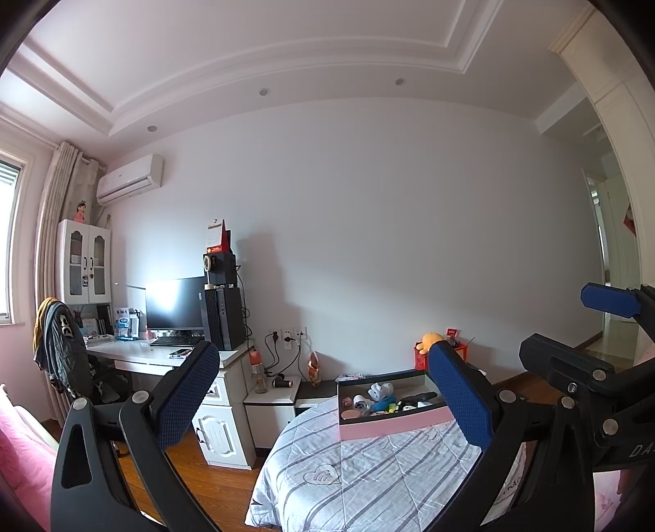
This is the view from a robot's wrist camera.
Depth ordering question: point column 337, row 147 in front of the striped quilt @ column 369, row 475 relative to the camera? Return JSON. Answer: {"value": false}
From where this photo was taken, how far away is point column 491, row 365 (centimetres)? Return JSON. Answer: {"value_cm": 157.3}
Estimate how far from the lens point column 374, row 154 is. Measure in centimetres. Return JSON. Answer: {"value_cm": 175.3}
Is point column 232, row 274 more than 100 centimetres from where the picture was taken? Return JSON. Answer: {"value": true}
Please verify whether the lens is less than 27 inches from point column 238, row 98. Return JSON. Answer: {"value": false}
